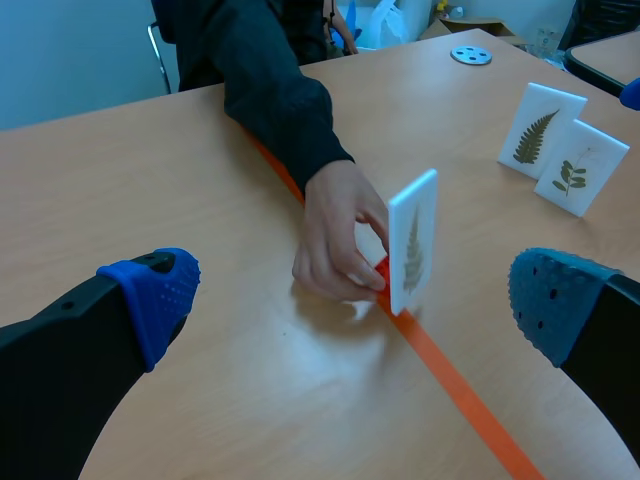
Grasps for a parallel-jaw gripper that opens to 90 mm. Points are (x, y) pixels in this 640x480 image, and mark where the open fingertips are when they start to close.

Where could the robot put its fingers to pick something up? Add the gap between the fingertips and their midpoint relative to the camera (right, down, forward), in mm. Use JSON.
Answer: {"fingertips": [[376, 249], [446, 193]], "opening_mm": 84, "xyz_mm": [65, -21, 284]}

